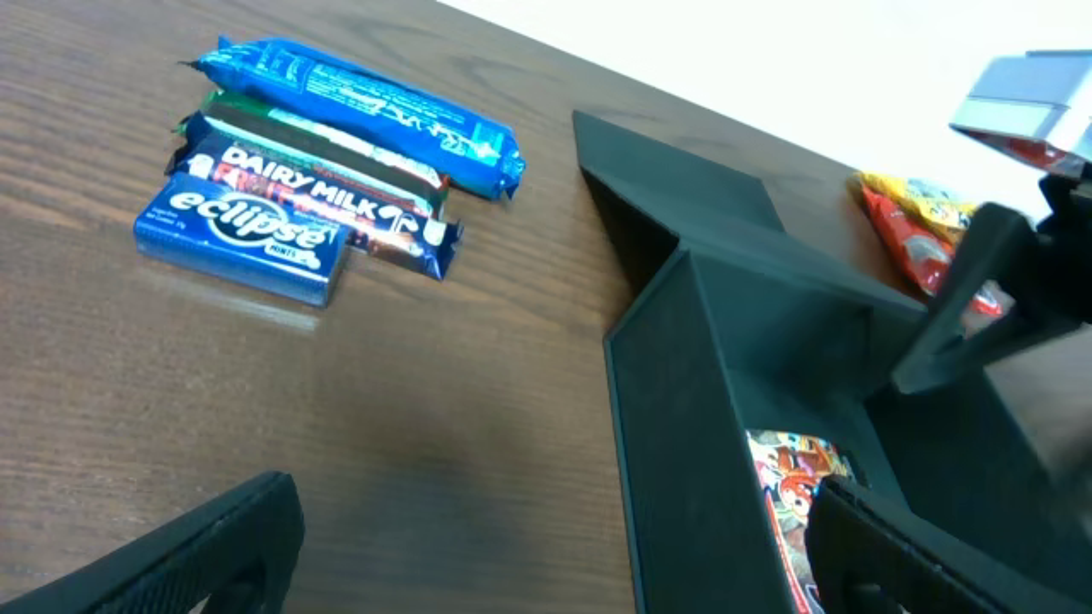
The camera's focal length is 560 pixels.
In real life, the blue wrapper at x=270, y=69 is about seventeen centimetres long.
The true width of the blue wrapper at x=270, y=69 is four centimetres.
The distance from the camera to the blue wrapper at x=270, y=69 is twenty-nine centimetres.
